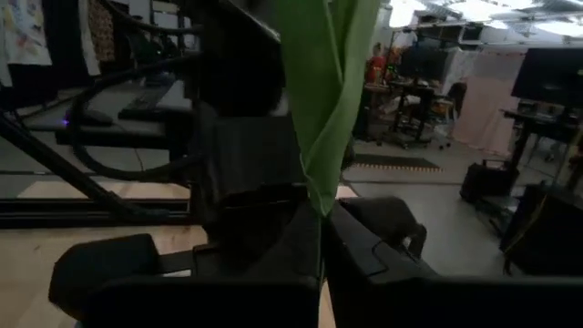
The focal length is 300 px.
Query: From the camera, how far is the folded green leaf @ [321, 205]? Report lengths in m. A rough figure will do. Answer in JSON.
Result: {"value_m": 0.1}
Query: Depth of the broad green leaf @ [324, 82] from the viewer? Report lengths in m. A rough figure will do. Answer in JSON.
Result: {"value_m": 0.1}
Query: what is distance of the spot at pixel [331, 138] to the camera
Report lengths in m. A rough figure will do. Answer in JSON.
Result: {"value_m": 0.1}
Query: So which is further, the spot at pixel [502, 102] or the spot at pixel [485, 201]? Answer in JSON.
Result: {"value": "spot at pixel [502, 102]"}
